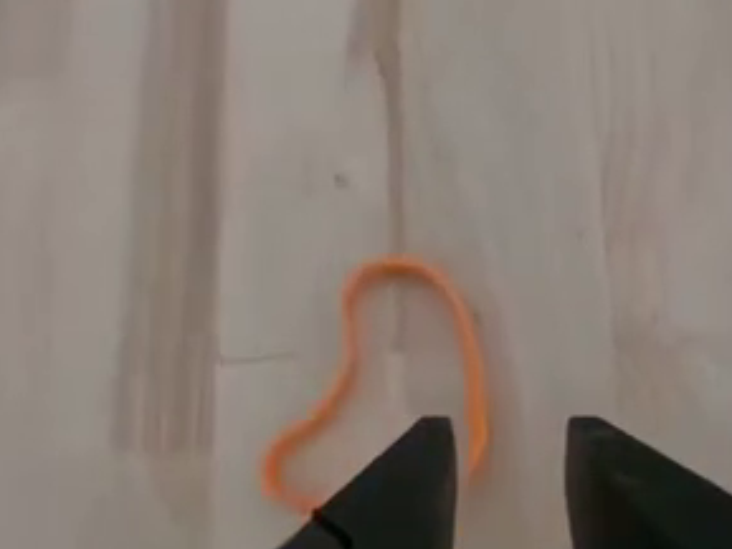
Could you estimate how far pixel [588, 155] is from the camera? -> Looks like 189 mm.
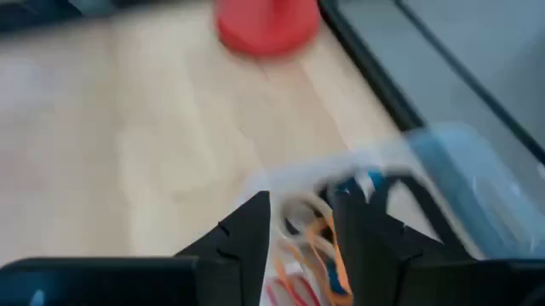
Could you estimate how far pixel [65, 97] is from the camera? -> Looks like 329 mm.
